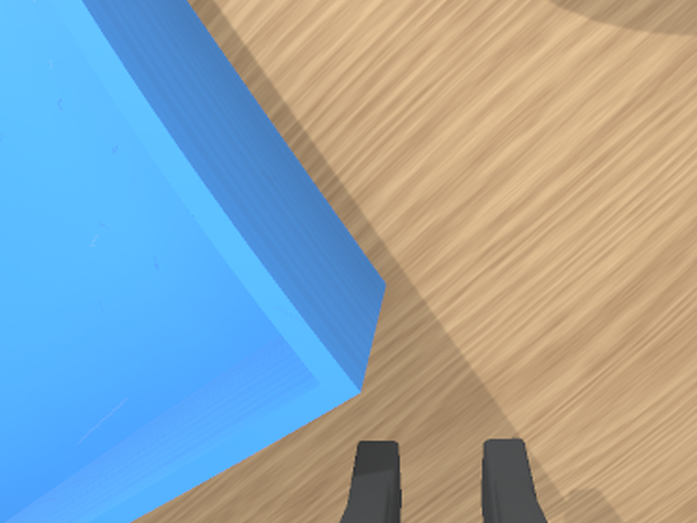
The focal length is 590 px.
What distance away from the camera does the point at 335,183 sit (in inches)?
4.66

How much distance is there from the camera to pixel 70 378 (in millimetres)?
138

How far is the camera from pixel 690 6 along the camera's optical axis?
0.10m

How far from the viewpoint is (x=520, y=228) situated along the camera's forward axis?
11.6 centimetres

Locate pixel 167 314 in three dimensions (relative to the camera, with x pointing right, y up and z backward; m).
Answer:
(-0.041, -0.012, -0.129)

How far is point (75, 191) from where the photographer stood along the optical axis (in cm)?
12.4

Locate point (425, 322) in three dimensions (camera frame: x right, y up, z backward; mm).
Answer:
(16, -13, -124)

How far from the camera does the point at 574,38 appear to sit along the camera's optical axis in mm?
104

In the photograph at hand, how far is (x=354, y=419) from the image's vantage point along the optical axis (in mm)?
133

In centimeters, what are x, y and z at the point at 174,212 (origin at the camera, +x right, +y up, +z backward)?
(-3.7, 1.1, -12.2)

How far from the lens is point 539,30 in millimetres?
104

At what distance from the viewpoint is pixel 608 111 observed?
106 millimetres
